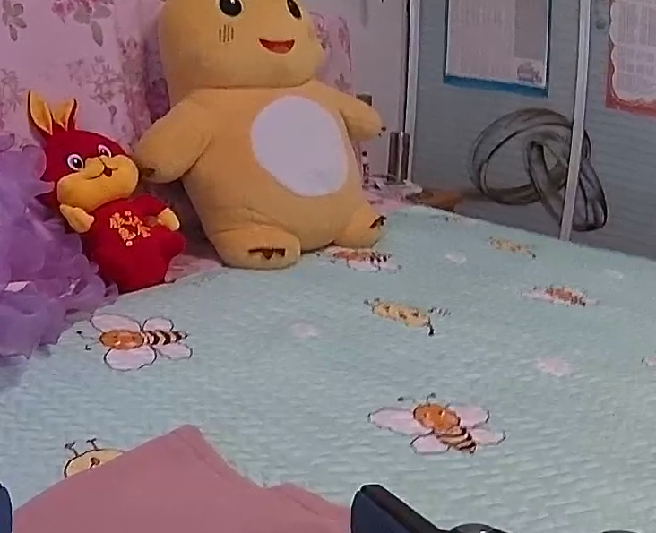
- how much farther the spot at pixel column 649, row 104 is than the spot at pixel column 70, row 103: 106.2 centimetres
- distance from camera to the spot at pixel column 347, row 348: 87.9 centimetres
- depth at the spot at pixel column 194, row 528: 47.6 centimetres
- the spot at pixel column 15, row 210 depth from viewpoint: 89.9 centimetres
- the spot at pixel column 515, row 127 distance to camera: 245.1 centimetres
